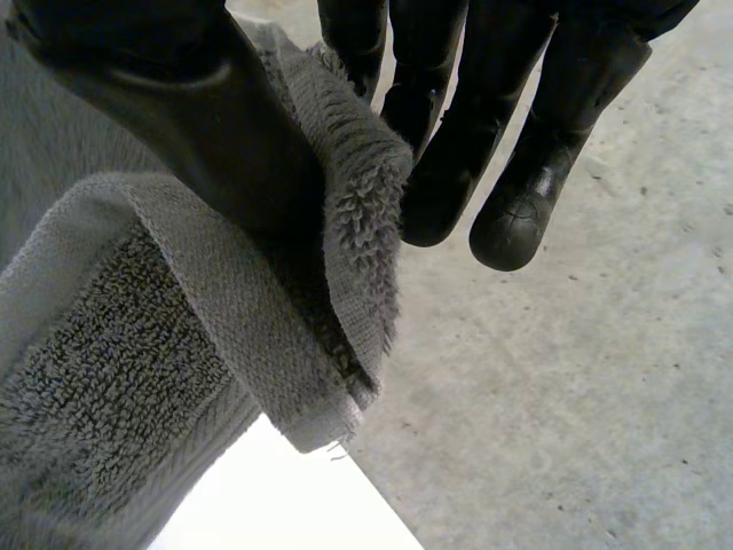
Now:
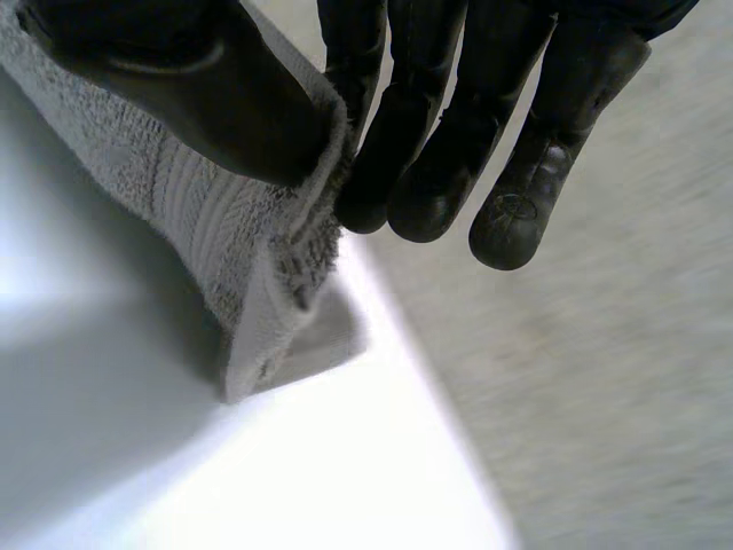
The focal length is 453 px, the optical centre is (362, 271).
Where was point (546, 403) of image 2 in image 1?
[441, 459]
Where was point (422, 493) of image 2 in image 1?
out of view
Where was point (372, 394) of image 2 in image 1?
[291, 493]
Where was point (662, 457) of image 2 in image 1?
[532, 481]
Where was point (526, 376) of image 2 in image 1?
[421, 441]
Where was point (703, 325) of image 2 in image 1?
[532, 374]
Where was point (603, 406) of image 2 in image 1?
[481, 451]
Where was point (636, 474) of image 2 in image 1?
[518, 500]
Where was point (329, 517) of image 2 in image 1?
out of view
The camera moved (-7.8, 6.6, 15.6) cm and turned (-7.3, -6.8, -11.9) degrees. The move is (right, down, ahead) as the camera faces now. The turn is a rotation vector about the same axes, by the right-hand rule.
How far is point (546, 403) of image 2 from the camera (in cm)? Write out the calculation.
Same point in image 1: (441, 459)
Lens distortion: small
With the camera's turn undone = (441, 459) rotated by (7.3, 6.8, 11.9) degrees = (458, 415)
Shift in x = 458 - 546 = -88 px
Pixels from centre = 458 - 362 = 96 px
Depth = (focal length * move right - pixels from centre * move ahead) / shift = (453 * (-7.8) - 96 * 15.6) / (-88) = (-3533.4 - 1497.6) / (-88) = -5031 / (-88) = 57.2 cm
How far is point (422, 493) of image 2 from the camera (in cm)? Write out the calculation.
Same point in image 1: out of view, so can't triangulate
Estimated depth ≈ 42.9 cm
